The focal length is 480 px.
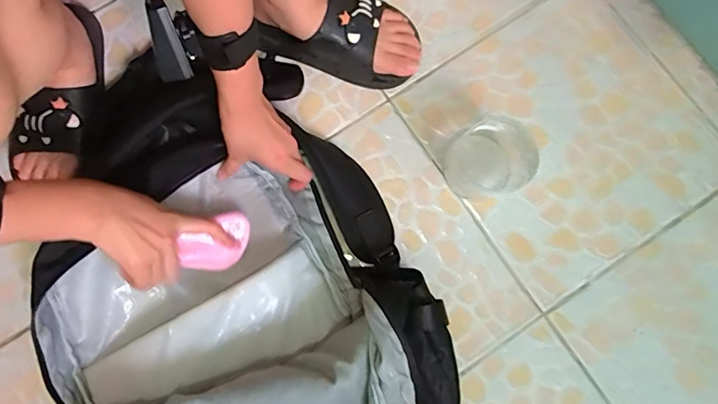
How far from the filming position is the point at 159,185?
1.706ft

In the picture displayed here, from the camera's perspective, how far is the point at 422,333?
492 millimetres

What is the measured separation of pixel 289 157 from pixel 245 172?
0.07m

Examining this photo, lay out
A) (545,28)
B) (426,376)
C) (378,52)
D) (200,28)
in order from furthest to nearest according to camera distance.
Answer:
(545,28) → (378,52) → (426,376) → (200,28)

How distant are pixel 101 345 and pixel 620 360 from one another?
560 mm

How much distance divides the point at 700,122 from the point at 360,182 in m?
0.41

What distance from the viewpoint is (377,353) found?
17.61 inches

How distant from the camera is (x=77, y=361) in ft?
1.59

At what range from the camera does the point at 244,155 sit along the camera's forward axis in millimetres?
487

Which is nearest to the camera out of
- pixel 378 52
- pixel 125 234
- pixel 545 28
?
pixel 125 234

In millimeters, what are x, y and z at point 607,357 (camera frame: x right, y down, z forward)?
(268, 167, 573)

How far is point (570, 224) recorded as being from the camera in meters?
0.59

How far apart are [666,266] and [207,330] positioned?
0.52 m

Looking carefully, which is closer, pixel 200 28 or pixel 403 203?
pixel 200 28

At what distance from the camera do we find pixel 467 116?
588 mm

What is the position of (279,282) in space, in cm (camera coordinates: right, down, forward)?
(-8.6, 8.5, 51.3)

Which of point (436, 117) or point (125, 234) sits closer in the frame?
point (125, 234)

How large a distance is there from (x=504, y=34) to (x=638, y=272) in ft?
1.04

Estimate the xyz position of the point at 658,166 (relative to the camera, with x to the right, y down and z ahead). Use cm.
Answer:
(34.8, -4.4, 60.0)

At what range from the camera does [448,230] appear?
578mm

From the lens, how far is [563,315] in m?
0.57

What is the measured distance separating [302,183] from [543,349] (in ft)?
1.06
